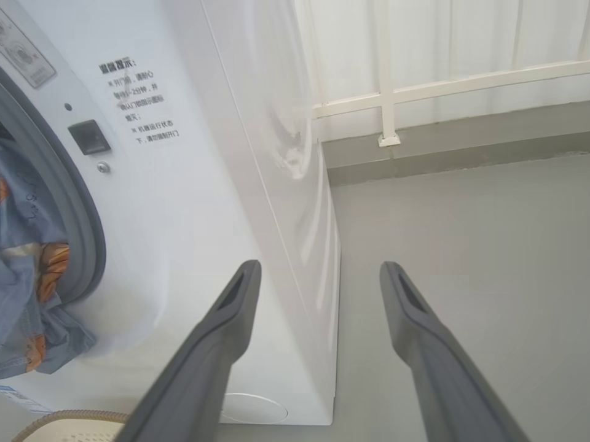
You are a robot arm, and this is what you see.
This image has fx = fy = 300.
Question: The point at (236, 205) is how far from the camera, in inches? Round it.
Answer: 8 inches

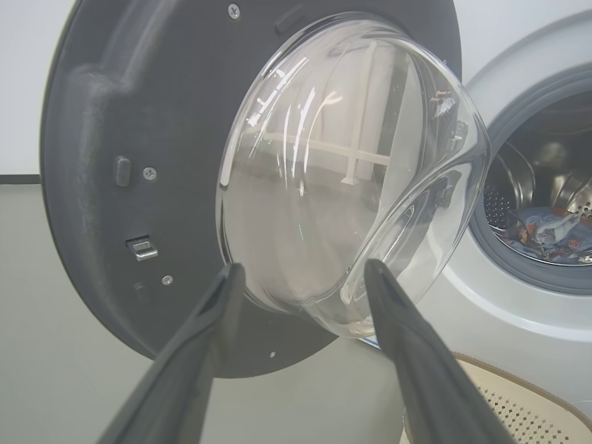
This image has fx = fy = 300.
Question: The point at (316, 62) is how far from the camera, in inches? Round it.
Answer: 8 inches

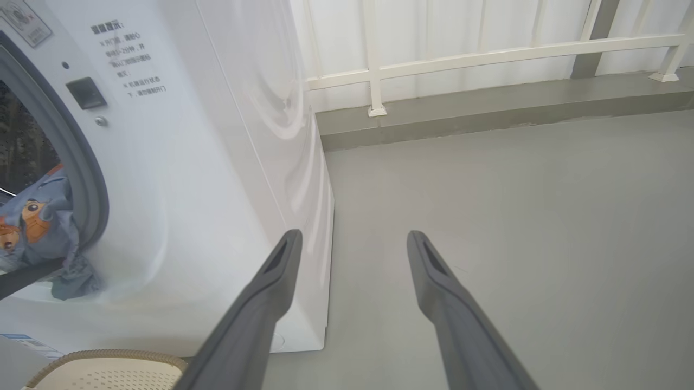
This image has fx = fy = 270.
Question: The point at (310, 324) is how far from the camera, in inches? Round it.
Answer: 15 inches

